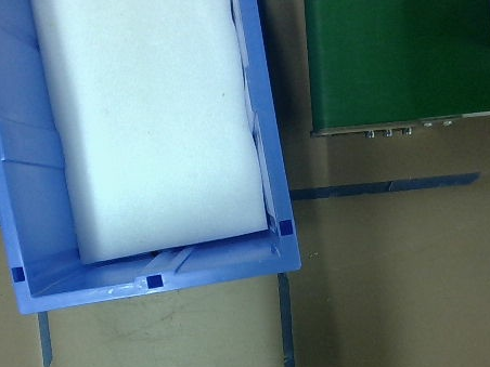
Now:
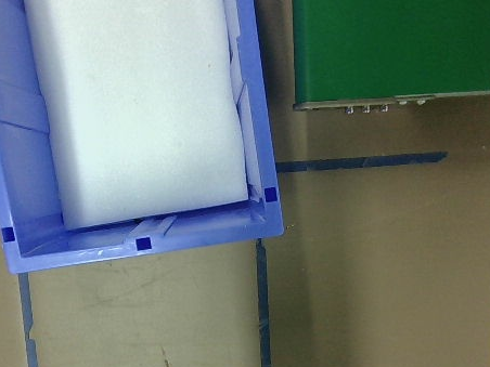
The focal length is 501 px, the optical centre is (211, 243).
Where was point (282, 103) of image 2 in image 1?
[300, 129]
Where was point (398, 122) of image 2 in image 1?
[424, 144]
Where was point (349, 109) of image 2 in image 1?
[370, 134]
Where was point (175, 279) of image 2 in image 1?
[195, 312]
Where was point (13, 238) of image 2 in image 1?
[23, 278]
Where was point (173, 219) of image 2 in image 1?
[190, 251]
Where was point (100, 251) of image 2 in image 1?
[110, 290]
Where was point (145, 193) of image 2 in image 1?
[161, 225]
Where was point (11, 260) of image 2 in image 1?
[21, 300]
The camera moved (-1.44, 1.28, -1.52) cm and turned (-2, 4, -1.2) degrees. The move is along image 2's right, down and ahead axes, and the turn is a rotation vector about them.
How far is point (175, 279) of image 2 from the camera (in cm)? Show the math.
In image 1: (195, 312)
Lens distortion: small
With the camera's turn undone = (195, 312) rotated by (2, -4, 1.2) degrees = (159, 294)
Disparity in x = 159 - 175 = -16 px
Pixels from centre = 159 - 211 = -52 px
Depth = (focal length * move right - pixels from centre * move ahead) / disparity = (501 * (-1.44) - (-52) * (-1.52)) / (-16) = (-721.44 - 79.04) / (-16) = -800.48 / (-16) = 50.0 cm
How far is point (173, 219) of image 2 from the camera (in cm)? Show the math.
In image 1: (190, 251)
Lens distortion: small
With the camera's turn undone = (190, 251) rotated by (2, -4, 1.2) degrees = (155, 233)
Disparity in x = 155 - 173 = -18 px
Pixels from centre = 155 - 211 = -56 px
Depth = (focal length * move right - pixels from centre * move ahead) / disparity = (501 * (-1.44) - (-56) * (-1.52)) / (-18) = (-721.44 - 85.12) / (-18) = -806.56 / (-18) = 44.8 cm
